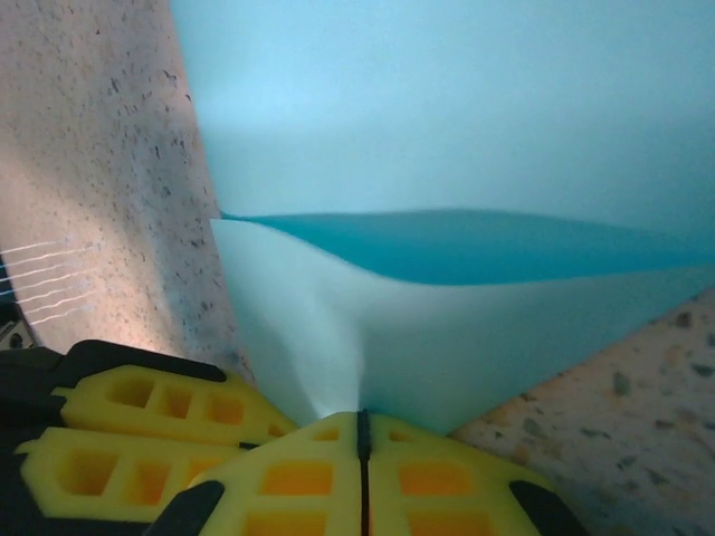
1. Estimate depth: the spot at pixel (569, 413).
Roughly 0.060 meters.
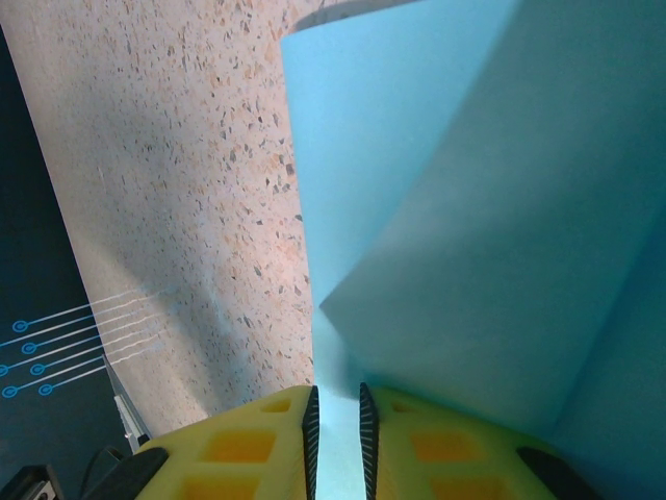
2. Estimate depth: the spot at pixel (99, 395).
Roughly 0.668 meters.
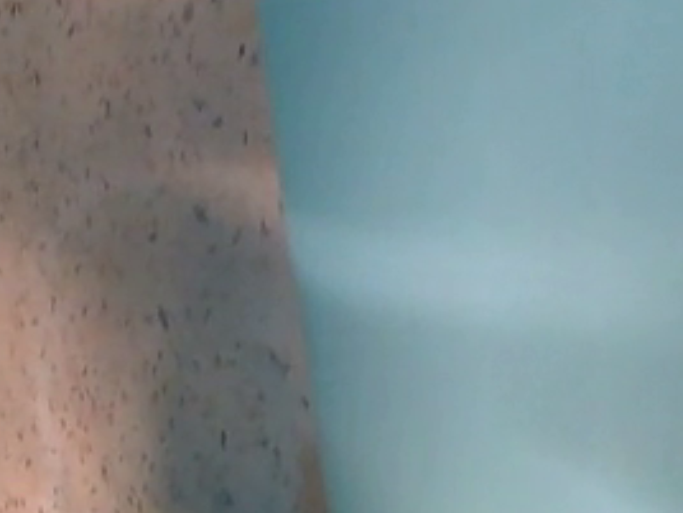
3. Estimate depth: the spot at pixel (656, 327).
Roughly 0.112 meters.
